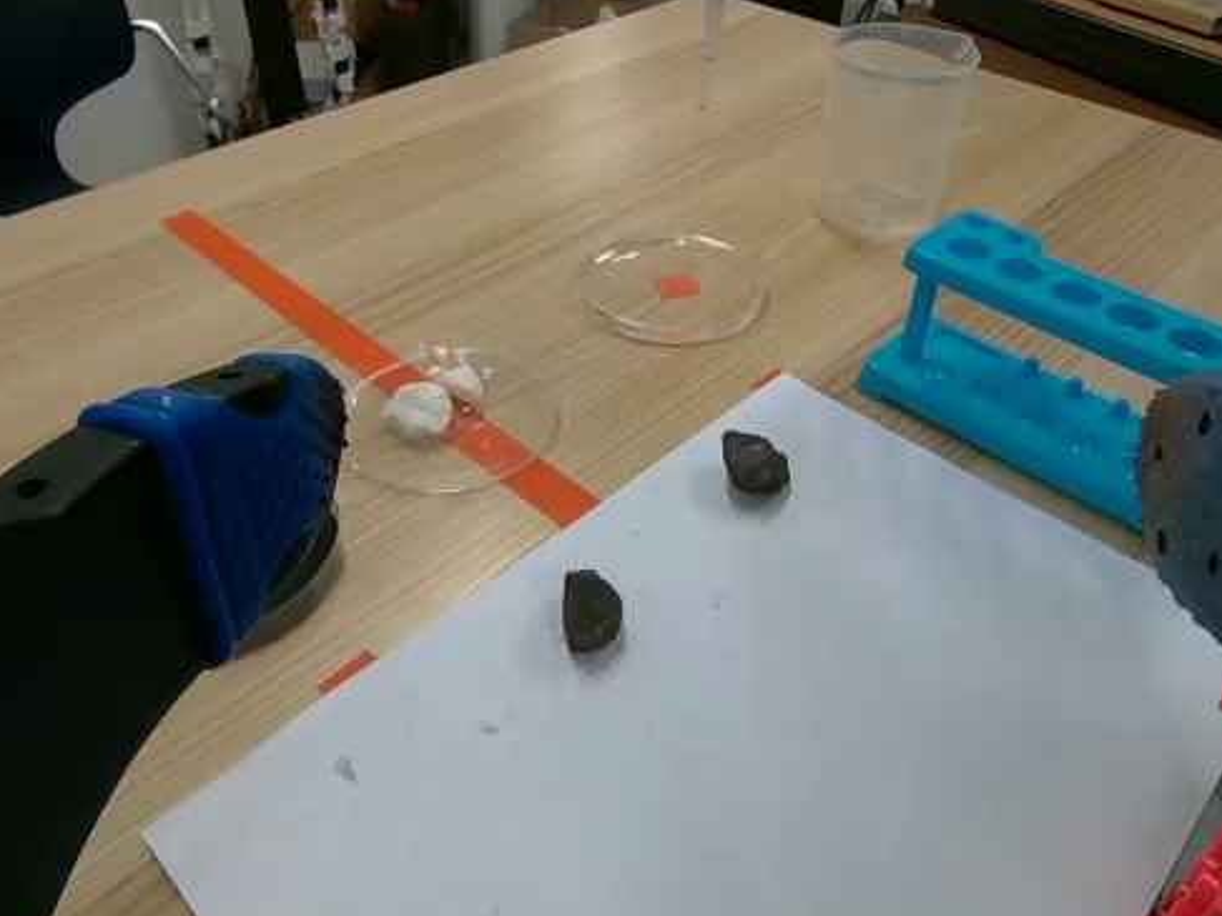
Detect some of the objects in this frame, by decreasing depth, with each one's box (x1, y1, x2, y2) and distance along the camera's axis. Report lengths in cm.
- red plastic part: [652, 271, 700, 299]; 50.3 cm
- clear plastic beaker: [818, 23, 981, 241]; 49.9 cm
- clear petri dish: [580, 236, 768, 344]; 49.8 cm
- clear petri dish: [344, 344, 560, 494]; 41.4 cm
- white crumpled piece: [381, 381, 454, 444]; 40.0 cm
- black rock: [723, 429, 790, 494]; 37.5 cm
- black rock: [562, 570, 622, 655]; 32.1 cm

